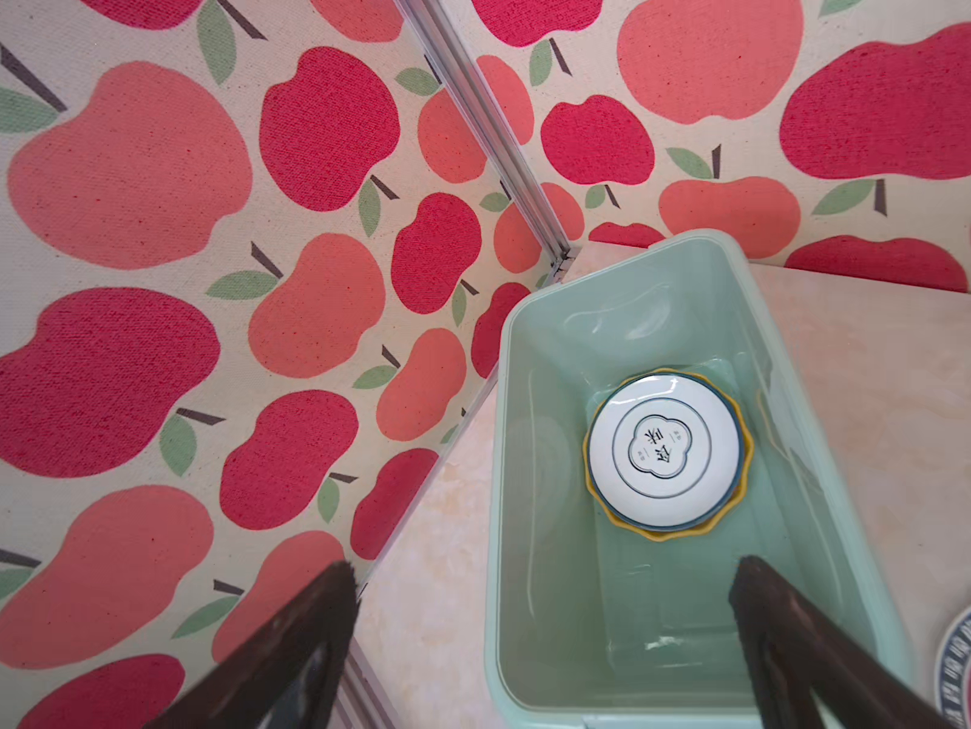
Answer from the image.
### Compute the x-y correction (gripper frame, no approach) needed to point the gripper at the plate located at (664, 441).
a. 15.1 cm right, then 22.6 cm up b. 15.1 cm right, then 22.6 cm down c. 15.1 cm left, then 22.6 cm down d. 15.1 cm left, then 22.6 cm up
b

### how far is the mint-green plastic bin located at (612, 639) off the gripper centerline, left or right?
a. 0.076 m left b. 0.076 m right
b

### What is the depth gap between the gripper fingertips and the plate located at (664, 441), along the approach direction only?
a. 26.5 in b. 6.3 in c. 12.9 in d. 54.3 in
c

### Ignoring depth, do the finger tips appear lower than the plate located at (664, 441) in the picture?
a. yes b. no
a

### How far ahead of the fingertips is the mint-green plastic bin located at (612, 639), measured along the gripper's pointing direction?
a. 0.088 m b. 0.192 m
b

